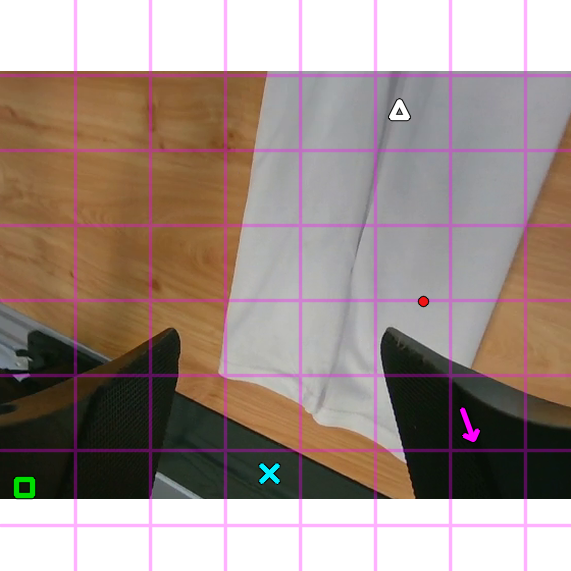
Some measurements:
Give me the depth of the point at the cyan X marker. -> 407 mm.
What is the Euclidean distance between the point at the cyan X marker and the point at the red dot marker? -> 242 mm.
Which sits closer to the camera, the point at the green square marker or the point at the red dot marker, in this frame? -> The point at the green square marker.
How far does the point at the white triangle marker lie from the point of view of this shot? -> 282 mm.
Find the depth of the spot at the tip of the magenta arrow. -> 79 mm.
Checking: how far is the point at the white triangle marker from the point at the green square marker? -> 298 mm.
